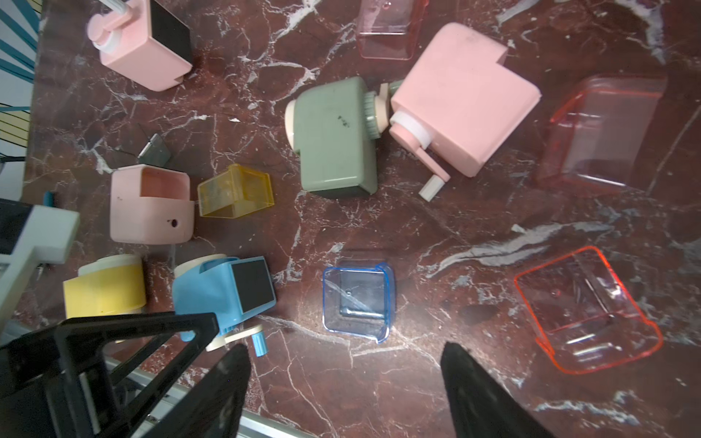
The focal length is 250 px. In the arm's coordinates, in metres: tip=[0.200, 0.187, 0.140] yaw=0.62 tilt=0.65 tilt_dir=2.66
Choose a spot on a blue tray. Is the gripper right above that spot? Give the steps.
Blue tray: pixel (356, 299)
Going straight down, the gripper lands at: (394, 294)
Gap right in the picture ≈ -0.035 m
Gap up in the picture ≈ -0.008 m
Picture right, in the arm's axes = (cos(yaw), sin(yaw)) = (cos(0.62), sin(0.62)) = (0.814, 0.581)
Picture up, in the arm's axes = (-sin(yaw), cos(yaw)) = (-0.581, 0.814)
Move = gap right × picture right + gap up × picture up = -0.035 × (0.814, 0.581) + (-0.008) × (-0.581, 0.814) = (-0.024, -0.027) m
Goal = tip + move = (0.200, 0.187) + (-0.024, -0.027) = (0.176, 0.160) m
Distance to move = √((-0.024)² + (-0.027)²) = 0.036 m
Lined up (within 0.02 m)? 0.036 ≥ 0.02, so no
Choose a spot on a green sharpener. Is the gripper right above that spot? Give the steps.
Green sharpener: pixel (334, 136)
Going straight down, the gripper lands at: (394, 294)
Gap right in the picture ≈ -0.033 m
Gap up in the picture ≈ 0.113 m
Picture right, in the arm's axes = (cos(yaw), sin(yaw)) = (cos(0.62), sin(0.62)) = (0.814, 0.581)
Picture up, in the arm's axes = (-sin(yaw), cos(yaw)) = (-0.581, 0.814)
Move = gap right × picture right + gap up × picture up = -0.033 × (0.814, 0.581) + 0.113 × (-0.581, 0.814) = (-0.093, 0.073) m
Goal = tip + move = (0.200, 0.187) + (-0.093, 0.073) = (0.107, 0.260) m
Distance to move = √((-0.093)² + 0.073²) = 0.118 m
Lined up (within 0.02 m)? 0.118 ≥ 0.02, so no
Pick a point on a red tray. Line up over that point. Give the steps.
Red tray: pixel (588, 311)
Going straight down, the gripper lands at: (394, 294)
Gap right in the picture ≈ 0.136 m
Gap up in the picture ≈ -0.004 m
Picture right, in the arm's axes = (cos(yaw), sin(yaw)) = (cos(0.62), sin(0.62)) = (0.814, 0.581)
Picture up, in the arm's axes = (-sin(yaw), cos(yaw)) = (-0.581, 0.814)
Move = gap right × picture right + gap up × picture up = 0.136 × (0.814, 0.581) + (-0.004) × (-0.581, 0.814) = (0.113, 0.076) m
Goal = tip + move = (0.200, 0.187) + (0.113, 0.076) = (0.313, 0.263) m
Distance to move = √(0.113² + 0.076²) = 0.136 m
Lined up already (within 0.02 m)? 0.136 ≥ 0.02, so no
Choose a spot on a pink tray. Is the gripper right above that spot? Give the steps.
Pink tray: pixel (598, 133)
Going straight down, the gripper lands at: (394, 294)
Gap right in the picture ≈ 0.123 m
Gap up in the picture ≈ 0.098 m
Picture right, in the arm's axes = (cos(yaw), sin(yaw)) = (cos(0.62), sin(0.62)) = (0.814, 0.581)
Picture up, in the arm's axes = (-sin(yaw), cos(yaw)) = (-0.581, 0.814)
Move = gap right × picture right + gap up × picture up = 0.123 × (0.814, 0.581) + 0.098 × (-0.581, 0.814) = (0.043, 0.151) m
Goal = tip + move = (0.200, 0.187) + (0.043, 0.151) = (0.243, 0.338) m
Distance to move = √(0.043² + 0.151²) = 0.157 m
Lined up (within 0.02 m)? 0.157 ≥ 0.02, so no
